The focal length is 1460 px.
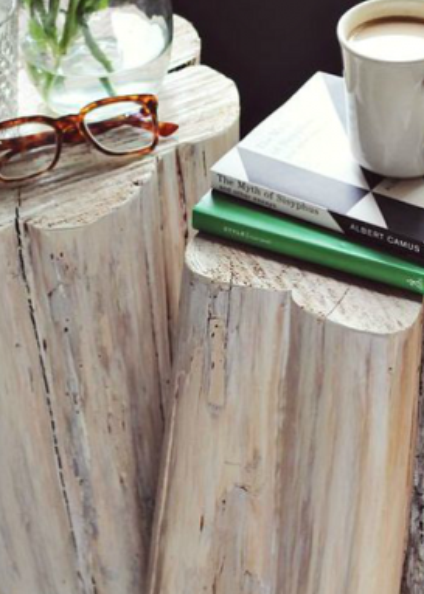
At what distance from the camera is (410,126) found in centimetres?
108

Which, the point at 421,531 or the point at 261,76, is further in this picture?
the point at 261,76

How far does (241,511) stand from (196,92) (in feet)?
1.24

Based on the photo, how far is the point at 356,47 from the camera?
108 cm

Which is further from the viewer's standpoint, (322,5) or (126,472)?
(322,5)

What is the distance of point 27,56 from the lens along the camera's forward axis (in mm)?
1231

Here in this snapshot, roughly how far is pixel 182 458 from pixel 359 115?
1.02 ft

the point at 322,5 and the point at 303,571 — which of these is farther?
the point at 322,5

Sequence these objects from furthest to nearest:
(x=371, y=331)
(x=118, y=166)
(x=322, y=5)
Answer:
(x=322, y=5) > (x=118, y=166) > (x=371, y=331)

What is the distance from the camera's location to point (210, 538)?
121cm

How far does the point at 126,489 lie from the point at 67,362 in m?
0.15

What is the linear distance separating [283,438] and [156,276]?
0.19 m

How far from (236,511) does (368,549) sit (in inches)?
4.8

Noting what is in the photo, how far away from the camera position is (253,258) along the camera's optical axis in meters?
1.10

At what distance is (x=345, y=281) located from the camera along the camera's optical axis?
108 cm

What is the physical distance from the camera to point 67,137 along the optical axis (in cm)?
123

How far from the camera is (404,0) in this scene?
113cm

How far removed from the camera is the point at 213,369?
1.12 metres

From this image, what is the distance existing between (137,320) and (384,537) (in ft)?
0.91

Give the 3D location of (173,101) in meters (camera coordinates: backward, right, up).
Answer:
(-1.30, -0.03, 0.17)

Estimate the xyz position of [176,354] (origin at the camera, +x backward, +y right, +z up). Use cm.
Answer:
(-115, -3, -5)

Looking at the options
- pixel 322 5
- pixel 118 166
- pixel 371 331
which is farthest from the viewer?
pixel 322 5

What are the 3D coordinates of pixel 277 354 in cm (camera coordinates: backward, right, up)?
(-110, 5, -4)
